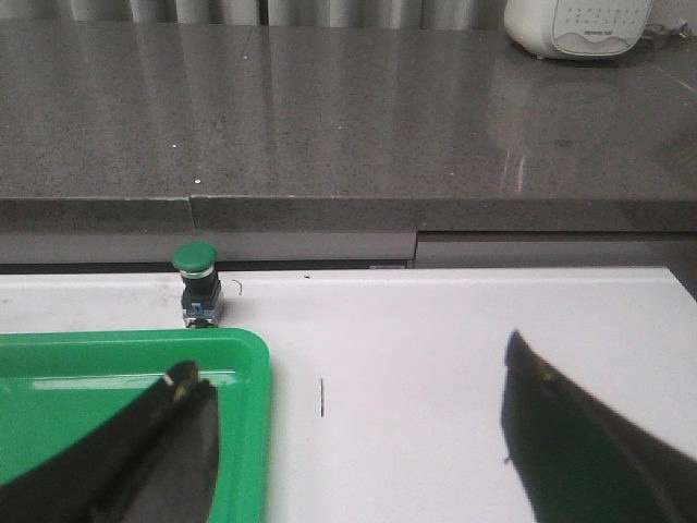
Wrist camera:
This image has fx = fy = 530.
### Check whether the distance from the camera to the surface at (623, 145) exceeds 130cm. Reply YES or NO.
NO

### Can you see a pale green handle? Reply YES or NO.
NO

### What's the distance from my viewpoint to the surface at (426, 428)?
approximately 42.1cm

